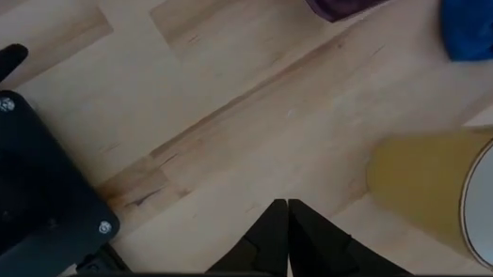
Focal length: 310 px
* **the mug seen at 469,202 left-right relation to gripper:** Right.
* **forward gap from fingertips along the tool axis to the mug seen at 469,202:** 2.3 inches.
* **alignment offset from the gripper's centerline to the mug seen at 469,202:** Right: 4.3 inches; down: 1.0 inches.
